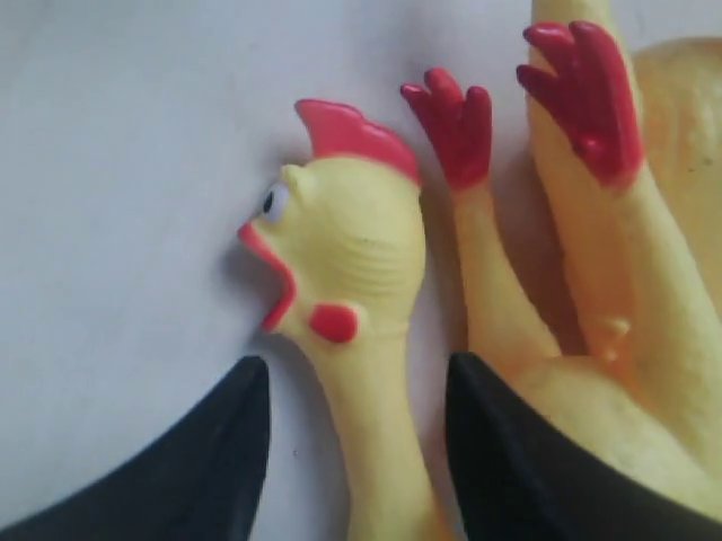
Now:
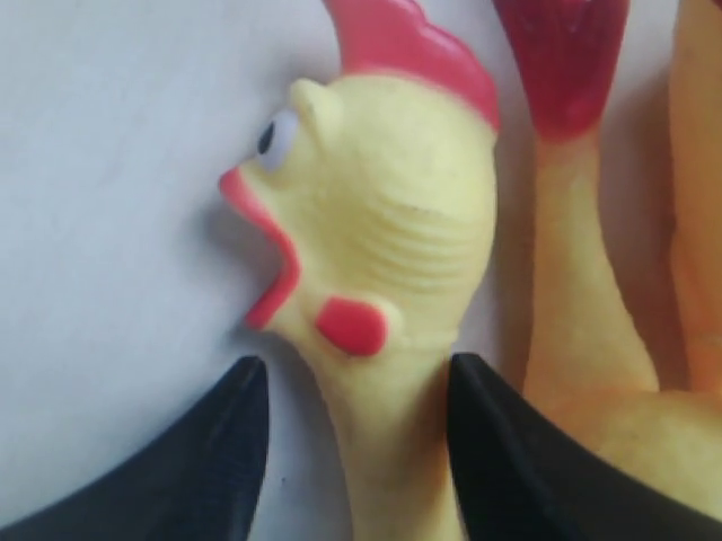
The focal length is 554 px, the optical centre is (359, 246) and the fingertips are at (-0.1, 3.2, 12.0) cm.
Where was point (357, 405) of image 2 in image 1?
[343, 380]
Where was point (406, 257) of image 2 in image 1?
[366, 273]
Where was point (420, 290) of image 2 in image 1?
[378, 294]
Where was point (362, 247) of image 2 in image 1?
[336, 269]
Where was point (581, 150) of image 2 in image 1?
[478, 194]
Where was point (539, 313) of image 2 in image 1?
[469, 307]
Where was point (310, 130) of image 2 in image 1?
[296, 195]
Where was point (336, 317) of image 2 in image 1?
[323, 318]
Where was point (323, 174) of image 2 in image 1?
[306, 223]
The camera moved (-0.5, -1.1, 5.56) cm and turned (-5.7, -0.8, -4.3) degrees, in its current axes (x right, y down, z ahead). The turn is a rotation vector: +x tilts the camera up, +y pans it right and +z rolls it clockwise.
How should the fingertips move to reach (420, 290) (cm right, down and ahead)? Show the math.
Match in image 1: (378, 294)
Lens distortion: small
With the camera's turn undone = (378, 294) rotated by (5.7, 0.8, 4.3) degrees = (384, 240)
Parallax in y = 240 − 290 = -50 px
Pixels from centre = 240 − 246 = -6 px
Depth = (focal length × move down − pixels from centre × move ahead) / parallax = (554 × (-1.1) − (-6) × 5.56) / (-50) = (-609.4 − (-33.36)) / (-50) = -576.04 / (-50) = 11.5 cm
Right of the camera = (x − centre x) × depth / focal length = (420 − 359) × 11.5 / 554 = 1.3 cm
Down from the camera = (y − centre y) × depth / focal length = (290 − 246) × 11.5 / 554 = 0.9 cm
Offset = (right, down, depth) − fingertips = (1.3, 0.9, 11.5) − (-0.1, 3.2, 12.0) = (1.4, -2.3, -0.5) cm
Is that point where the fingertips would close? no
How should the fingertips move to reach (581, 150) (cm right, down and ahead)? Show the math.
Match in image 1: (478, 194)
Lens distortion: small
With the camera's turn undone = (478, 194) rotated by (5.7, 0.8, 4.3) degrees = (494, 147)
Parallax in x = 494 − 581 = -87 px
Pixels from centre = 494 − 359 = 135 px
Depth = (focal length × move right − pixels from centre × move ahead) / parallax = (554 × (-0.5) − 135 × 5.56) / (-87) = (-277 − 750.6) / (-87) = -1027.6 / (-87) = 11.8 cm
Right of the camera = (x − centre x) × depth / focal length = (581 − 359) × 11.8 / 554 = 4.7 cm
Down from the camera = (y − centre y) × depth / focal length = (150 − 246) × 11.8 / 554 = -2.0 cm
Offset = (right, down, depth) − fingertips = (4.7, -2.0, 11.8) − (-0.1, 3.2, 12.0) = (4.8, -5.2, -0.2) cm
Is that point where the fingertips would close? no
